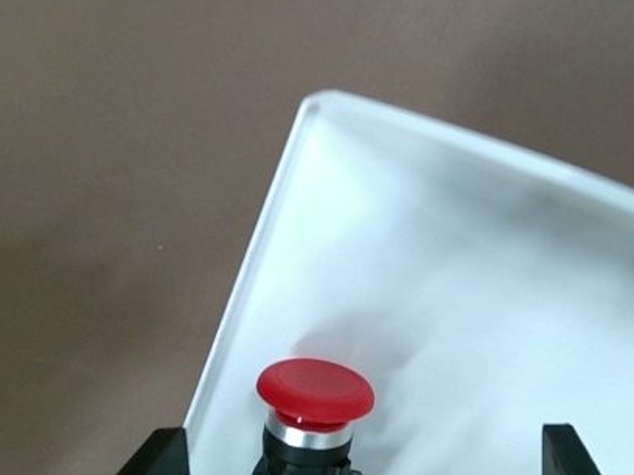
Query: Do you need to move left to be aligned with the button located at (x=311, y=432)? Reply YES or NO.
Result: YES
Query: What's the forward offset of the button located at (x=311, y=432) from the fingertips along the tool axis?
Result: Approximately 2 cm.
